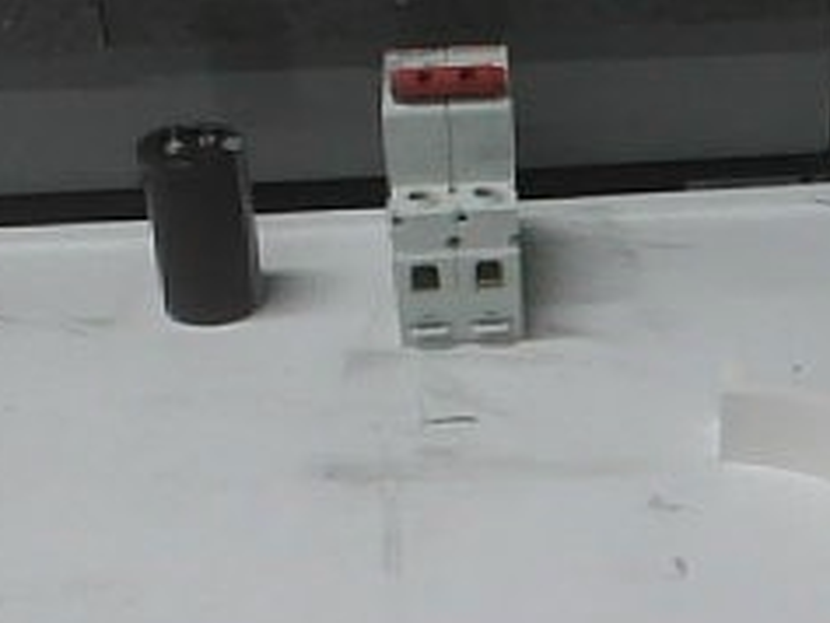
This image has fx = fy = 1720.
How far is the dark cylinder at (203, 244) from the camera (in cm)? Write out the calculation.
True size ≈ 5.5 cm
Edges: (188, 128), (214, 322)
Apparent size = √((214 - 188)² + (322 - 128)²) = 196 px
Depth = focal length · true size / apparent size = 1720 · 5.5 / 196 = 48.3 cm
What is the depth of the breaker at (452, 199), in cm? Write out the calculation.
True size ≈ 7.9 cm
Edges: (442, 51), (462, 341)
Apparent size = √((462 - 442)² + (341 - 51)²) = 291 px
Depth = focal length · true size / apparent size = 1720 · 7.9 / 291 = 46.7 cm
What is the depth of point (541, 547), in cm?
40.8
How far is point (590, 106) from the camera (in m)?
0.557
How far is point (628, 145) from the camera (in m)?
0.566
